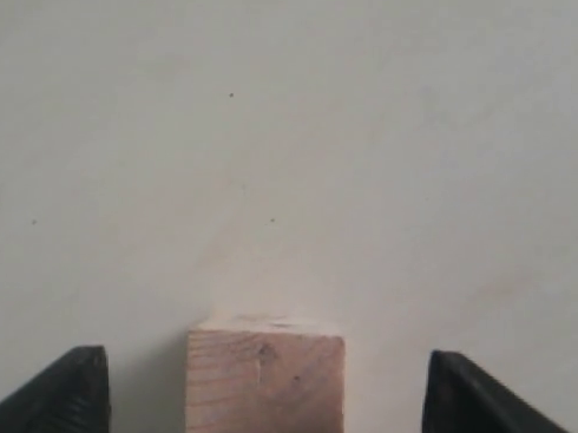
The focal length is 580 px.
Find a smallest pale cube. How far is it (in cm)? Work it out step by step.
Location: (264, 393)
Edge pixels: (185, 403), (342, 408)
Size in the image = √((342 - 185)² + (408 - 403)²) = 157 px
Physical size ≈ 3.7 cm
Depth = focal length · physical size / size in the image = 580 · 3.7 / 157 = 13.7 cm
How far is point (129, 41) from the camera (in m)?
0.186
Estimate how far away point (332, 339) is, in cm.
13.7
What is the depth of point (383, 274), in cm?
17.7
